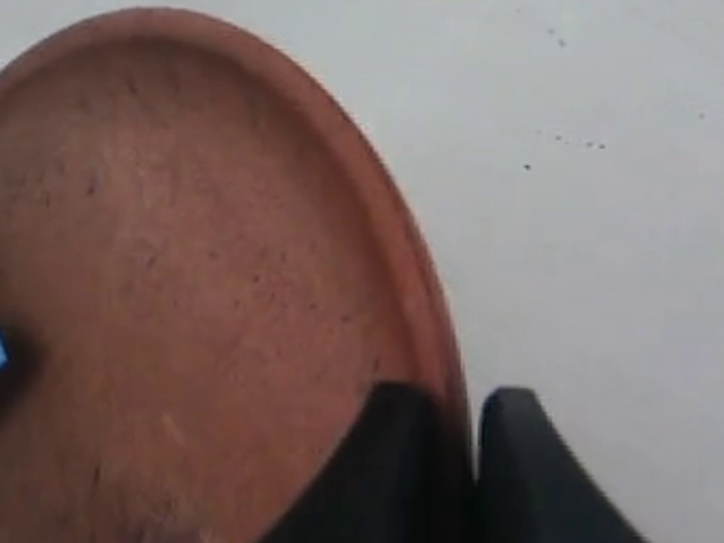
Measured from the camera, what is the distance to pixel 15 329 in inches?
6.87

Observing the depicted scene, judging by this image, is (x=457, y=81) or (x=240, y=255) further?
(x=457, y=81)

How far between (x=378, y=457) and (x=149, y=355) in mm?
64

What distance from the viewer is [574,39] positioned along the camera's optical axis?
0.943 feet

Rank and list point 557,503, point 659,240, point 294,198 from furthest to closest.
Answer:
point 659,240 > point 294,198 > point 557,503

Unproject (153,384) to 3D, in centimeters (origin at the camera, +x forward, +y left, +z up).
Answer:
(15.3, 3.0, -1.6)

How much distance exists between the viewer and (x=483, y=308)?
10.64 inches

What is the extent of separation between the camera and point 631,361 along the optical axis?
259 mm

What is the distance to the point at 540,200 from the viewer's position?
0.905ft

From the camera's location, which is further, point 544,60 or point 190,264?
point 544,60

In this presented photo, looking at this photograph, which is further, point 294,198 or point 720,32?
point 720,32

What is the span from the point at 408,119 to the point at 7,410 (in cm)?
15.0

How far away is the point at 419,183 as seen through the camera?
285mm

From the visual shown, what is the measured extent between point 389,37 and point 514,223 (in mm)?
69

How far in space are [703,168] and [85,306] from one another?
0.562ft

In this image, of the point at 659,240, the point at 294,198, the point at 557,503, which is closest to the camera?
the point at 557,503

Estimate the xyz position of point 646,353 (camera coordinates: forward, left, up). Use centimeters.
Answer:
(25.8, -7.1, -2.0)

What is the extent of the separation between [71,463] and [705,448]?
0.501 feet

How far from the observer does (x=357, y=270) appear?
0.132m

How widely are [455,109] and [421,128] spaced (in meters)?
0.011

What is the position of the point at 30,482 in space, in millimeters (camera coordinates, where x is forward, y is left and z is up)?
(168, 51, -32)

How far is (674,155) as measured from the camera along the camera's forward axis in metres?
0.271

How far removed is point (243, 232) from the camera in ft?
0.473
